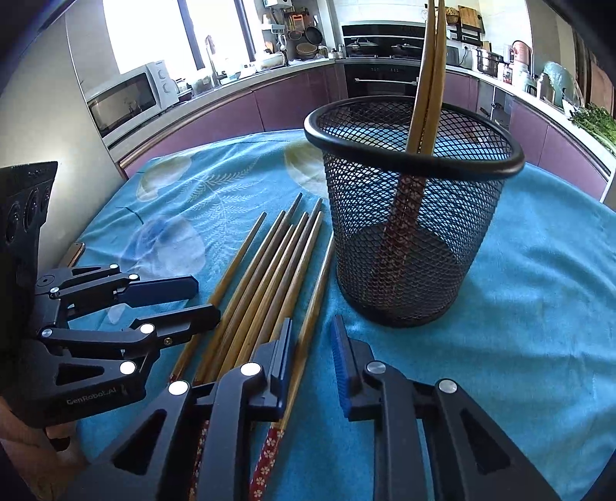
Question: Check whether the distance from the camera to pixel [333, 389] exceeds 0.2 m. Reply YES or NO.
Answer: NO

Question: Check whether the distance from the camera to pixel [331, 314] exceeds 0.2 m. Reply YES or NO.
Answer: NO

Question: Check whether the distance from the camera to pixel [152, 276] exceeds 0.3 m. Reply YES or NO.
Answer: NO

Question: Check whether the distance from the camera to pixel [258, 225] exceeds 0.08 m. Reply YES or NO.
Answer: YES

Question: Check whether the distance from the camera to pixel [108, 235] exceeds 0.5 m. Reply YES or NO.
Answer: NO

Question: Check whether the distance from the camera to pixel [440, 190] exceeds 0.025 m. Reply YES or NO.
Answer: YES

